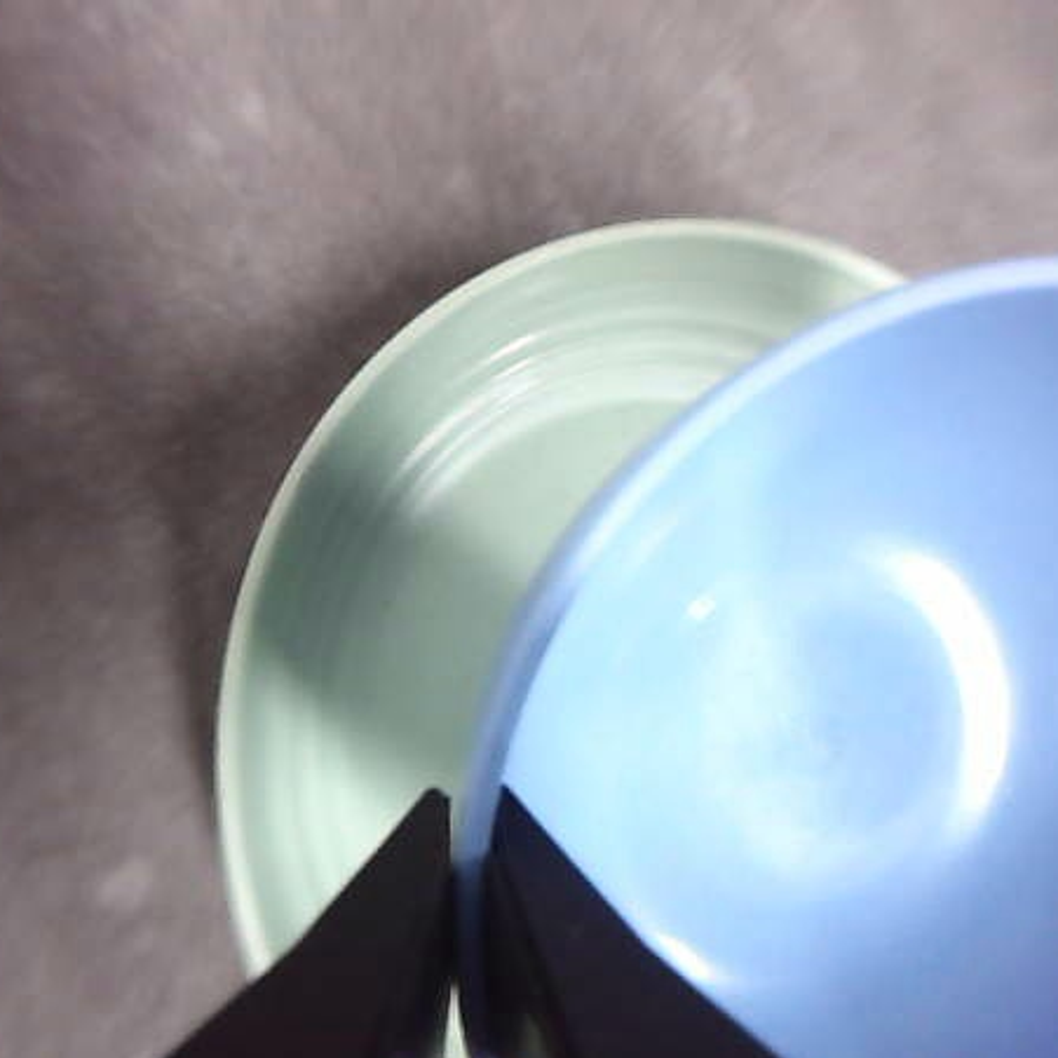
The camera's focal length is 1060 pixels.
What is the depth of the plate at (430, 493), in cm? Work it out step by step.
True size ≈ 14.7 cm
Edges: (218, 805), (714, 223)
Size in the image = √((714 − 218)² + (805 − 223)²) = 765 px
Distance from the camera = focal length × true size / size in the image = 1060 × 14.7 / 765 = 20.4 cm
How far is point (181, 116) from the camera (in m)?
0.212
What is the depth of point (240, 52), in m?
0.217
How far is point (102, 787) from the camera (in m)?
0.194
